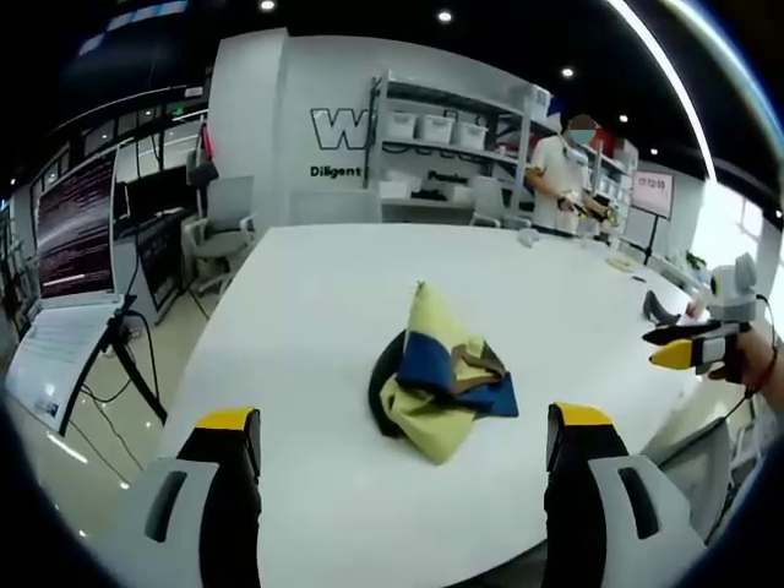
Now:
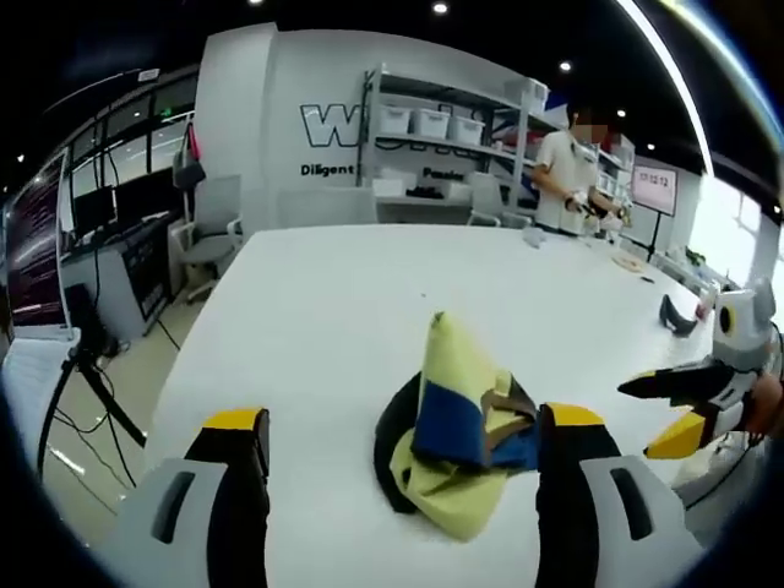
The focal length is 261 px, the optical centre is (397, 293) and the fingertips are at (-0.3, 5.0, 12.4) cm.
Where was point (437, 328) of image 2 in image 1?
[419, 294]
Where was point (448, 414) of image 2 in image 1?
[424, 352]
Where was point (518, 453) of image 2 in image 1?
[485, 397]
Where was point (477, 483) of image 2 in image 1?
[449, 414]
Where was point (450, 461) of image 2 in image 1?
[425, 389]
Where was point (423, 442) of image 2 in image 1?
[404, 371]
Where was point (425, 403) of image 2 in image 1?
[408, 348]
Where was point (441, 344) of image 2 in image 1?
[421, 305]
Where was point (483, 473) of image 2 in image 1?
[454, 408]
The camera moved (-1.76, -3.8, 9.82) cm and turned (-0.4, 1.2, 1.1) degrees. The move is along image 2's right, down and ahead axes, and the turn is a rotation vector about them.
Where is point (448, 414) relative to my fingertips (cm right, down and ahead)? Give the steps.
Same point in image 1: (424, 352)
Lens distortion: too large to triangulate
Depth by eye ≈ 20.2 cm
Right of the camera ≈ 4.4 cm
Down from the camera ≈ 10.3 cm
Offset = (right, down, depth) - fingertips = (4.4, 10.3, 20.2) - (-0.3, 5.0, 12.4) = (4.7, 5.3, 7.8) cm
Between the fingers? no
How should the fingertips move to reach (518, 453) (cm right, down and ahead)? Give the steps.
Same point in image 1: (485, 397)
Lens distortion: too large to triangulate
Depth by eye ≈ 22.2 cm
Right of the camera ≈ 13.3 cm
Down from the camera ≈ 17.5 cm
Offset = (right, down, depth) - fingertips = (13.3, 17.5, 22.2) - (-0.3, 5.0, 12.4) = (13.6, 12.5, 9.8) cm
Between the fingers? no
